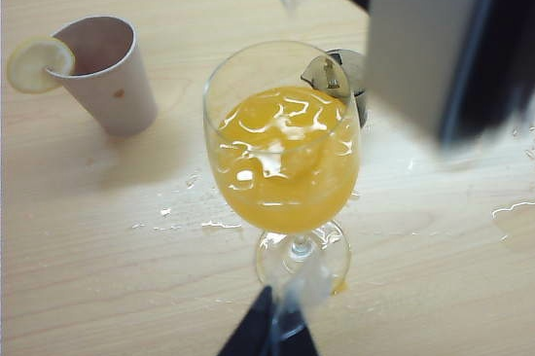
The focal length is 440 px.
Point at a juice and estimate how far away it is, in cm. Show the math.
Position in the image: (286, 158)
Endpoints: (211, 160), (358, 160)
Apparent span = 358 - 211 = 147 px
Physical span: about 7.3 cm
Distance from the camera = focal length * physical span / apparent span = 440 * 7.3 / 147 = 21.9 cm
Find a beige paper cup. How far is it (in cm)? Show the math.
Position in the image: (109, 82)
Endpoints: (83, 19), (115, 135)
Apparent span = sqrt((115 - 83)^2 + (135 - 19)^2) = 120 px
Physical span: about 10.7 cm
Distance from the camera = focal length * physical span / apparent span = 440 * 10.7 / 120 = 39.2 cm
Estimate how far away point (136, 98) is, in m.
0.392
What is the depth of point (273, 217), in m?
0.208
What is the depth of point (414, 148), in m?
0.409
